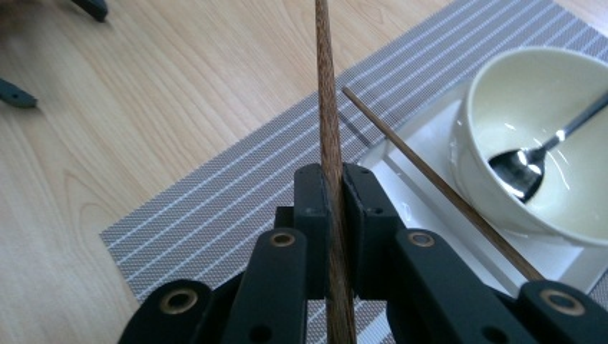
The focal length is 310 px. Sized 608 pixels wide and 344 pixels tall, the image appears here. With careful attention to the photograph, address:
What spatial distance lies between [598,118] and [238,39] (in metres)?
0.27

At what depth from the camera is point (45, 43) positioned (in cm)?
26.1

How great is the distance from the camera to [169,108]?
0.795 ft

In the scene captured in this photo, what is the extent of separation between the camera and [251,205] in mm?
215

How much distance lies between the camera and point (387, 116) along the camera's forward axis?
24.7 centimetres

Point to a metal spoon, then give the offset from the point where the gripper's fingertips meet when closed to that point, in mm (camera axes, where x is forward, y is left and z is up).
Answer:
[526, 162], offset (87, -135, 12)

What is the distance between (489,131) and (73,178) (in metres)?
0.30

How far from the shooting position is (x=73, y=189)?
214 mm

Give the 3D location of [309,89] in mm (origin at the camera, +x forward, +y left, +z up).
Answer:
(254, -5, 67)

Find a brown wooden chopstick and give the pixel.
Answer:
(326,92)

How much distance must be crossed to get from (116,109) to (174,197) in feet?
0.29

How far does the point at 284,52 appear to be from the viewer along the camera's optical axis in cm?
26.7

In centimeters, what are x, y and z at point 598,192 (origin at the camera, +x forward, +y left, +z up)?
(19.7, -18.8, -1.4)

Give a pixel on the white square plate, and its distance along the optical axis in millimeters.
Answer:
(433,214), 217 millimeters

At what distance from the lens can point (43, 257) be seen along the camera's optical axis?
197mm

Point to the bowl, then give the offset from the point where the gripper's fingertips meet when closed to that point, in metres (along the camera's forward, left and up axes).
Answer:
(538, 135), offset (0.110, -0.160, 0.032)

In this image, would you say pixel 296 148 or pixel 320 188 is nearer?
pixel 320 188

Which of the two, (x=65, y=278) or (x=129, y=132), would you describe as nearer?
(x=65, y=278)

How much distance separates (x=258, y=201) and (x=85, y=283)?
118 millimetres

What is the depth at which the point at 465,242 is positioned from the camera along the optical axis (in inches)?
8.28

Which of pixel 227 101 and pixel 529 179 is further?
pixel 227 101
